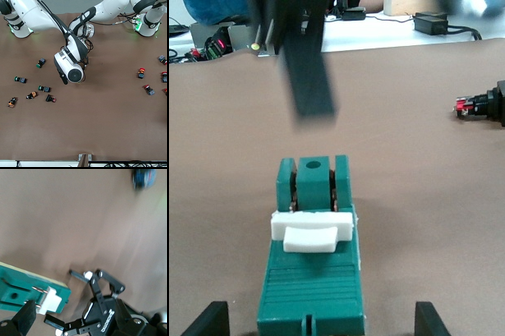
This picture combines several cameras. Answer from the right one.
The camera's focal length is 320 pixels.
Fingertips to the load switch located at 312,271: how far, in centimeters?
Looks like 3.7 cm.

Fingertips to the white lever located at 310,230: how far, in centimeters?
Looks like 4.9 cm.

